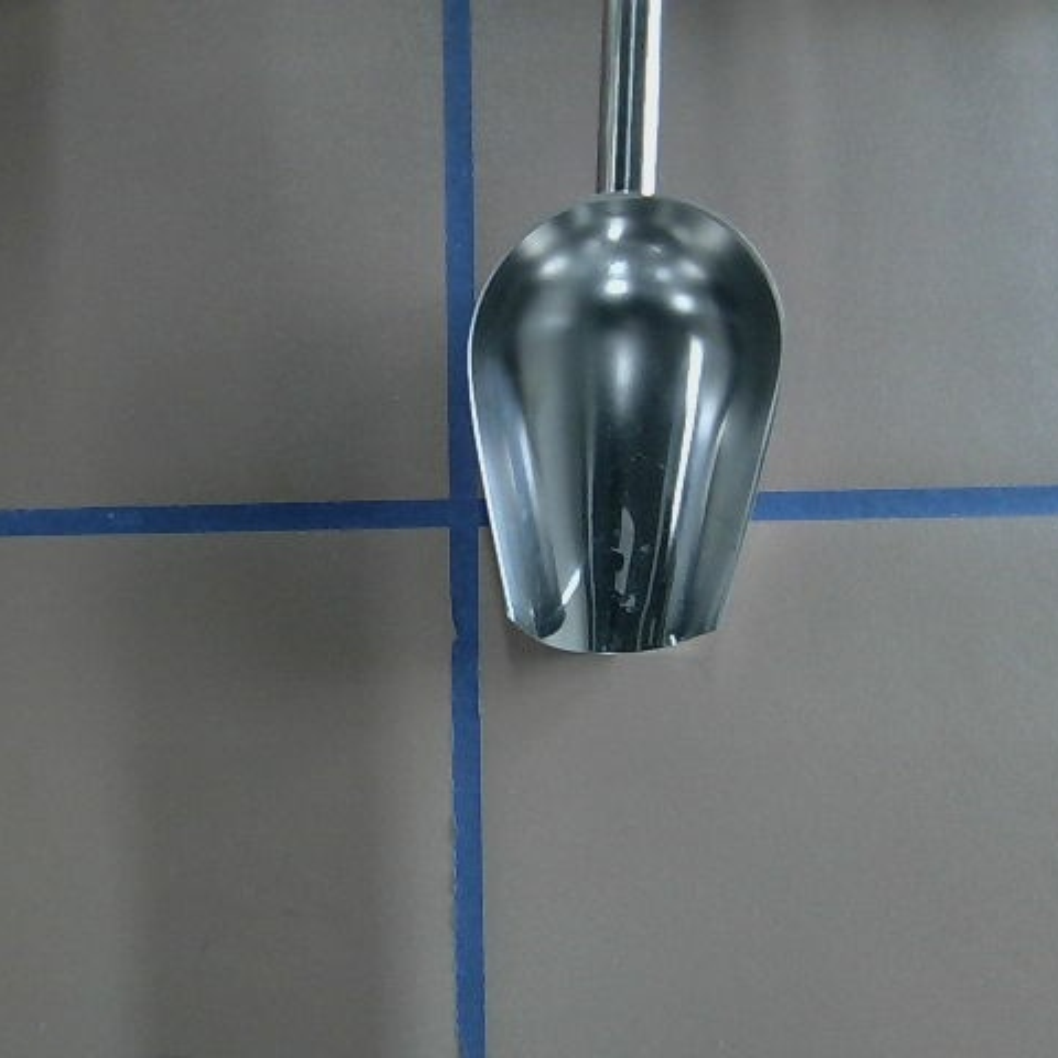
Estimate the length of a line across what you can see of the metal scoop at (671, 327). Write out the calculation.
Actual size ≈ 9.4 cm
Opposite edges: (472, 327), (781, 327)
Size in the image = 781 − 472 = 309 px
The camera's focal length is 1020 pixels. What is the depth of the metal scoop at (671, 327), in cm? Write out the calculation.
Depth = focal length × actual size ÷ size in the image = 1020 × 9.4 ÷ 309 = 31.0 cm
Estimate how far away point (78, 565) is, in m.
0.369
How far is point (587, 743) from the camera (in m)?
0.354
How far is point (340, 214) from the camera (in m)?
0.367
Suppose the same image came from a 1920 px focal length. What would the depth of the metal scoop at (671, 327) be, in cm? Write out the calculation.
Depth = focal length × actual size ÷ size in the image = 1920 × 9.4 ÷ 309 = 58.4 cm
